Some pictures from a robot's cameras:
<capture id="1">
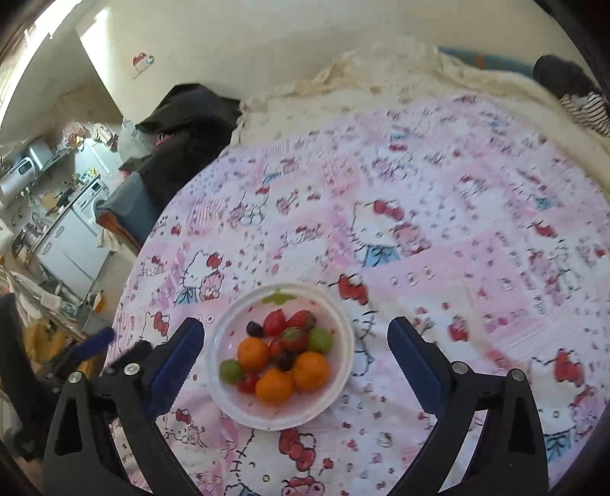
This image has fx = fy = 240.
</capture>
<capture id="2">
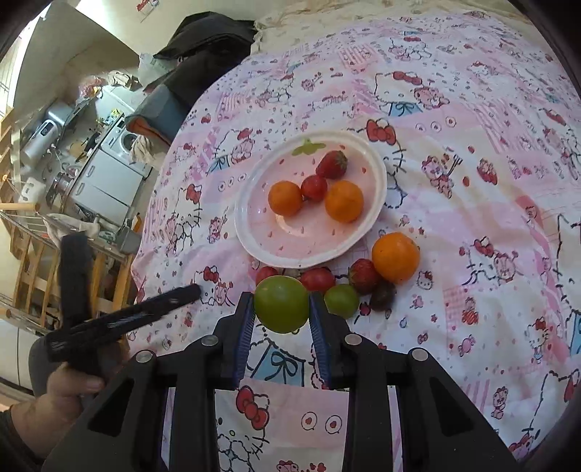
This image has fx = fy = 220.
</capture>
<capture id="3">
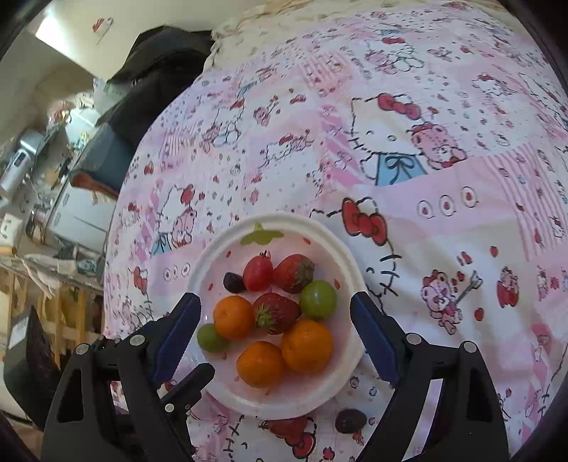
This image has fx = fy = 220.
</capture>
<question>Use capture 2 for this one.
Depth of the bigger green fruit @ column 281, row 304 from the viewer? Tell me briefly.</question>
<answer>Around 11.2 centimeters.</answer>
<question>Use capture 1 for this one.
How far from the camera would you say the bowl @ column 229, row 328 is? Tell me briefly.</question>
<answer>About 31.7 centimeters.</answer>
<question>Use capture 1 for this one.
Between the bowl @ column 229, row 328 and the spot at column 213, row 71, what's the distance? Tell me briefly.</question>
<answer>Somewhere around 151.3 centimeters.</answer>
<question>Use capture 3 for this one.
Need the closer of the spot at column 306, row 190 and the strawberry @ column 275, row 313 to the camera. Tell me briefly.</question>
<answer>The strawberry @ column 275, row 313 is closest.</answer>
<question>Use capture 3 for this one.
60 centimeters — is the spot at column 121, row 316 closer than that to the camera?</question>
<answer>Yes</answer>
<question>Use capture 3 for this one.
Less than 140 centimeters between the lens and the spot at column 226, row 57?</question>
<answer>Yes</answer>
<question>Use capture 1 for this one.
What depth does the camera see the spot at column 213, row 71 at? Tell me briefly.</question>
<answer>It's roughly 106.8 centimeters from the lens.</answer>
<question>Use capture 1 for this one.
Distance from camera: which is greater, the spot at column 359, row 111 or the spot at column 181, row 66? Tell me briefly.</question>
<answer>the spot at column 181, row 66</answer>
